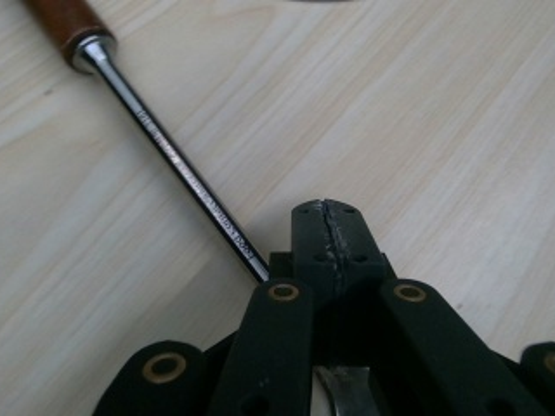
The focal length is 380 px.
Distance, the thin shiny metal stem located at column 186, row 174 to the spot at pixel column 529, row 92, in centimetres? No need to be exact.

~14 cm

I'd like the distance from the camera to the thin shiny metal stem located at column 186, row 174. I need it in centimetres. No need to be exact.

Depth: 12 cm.

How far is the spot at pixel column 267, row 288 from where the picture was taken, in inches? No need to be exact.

That's 3 in.

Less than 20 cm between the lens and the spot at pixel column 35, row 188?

Yes

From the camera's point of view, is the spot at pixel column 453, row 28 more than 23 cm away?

No

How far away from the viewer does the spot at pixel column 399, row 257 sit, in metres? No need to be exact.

Roughly 0.12 m from the viewpoint.

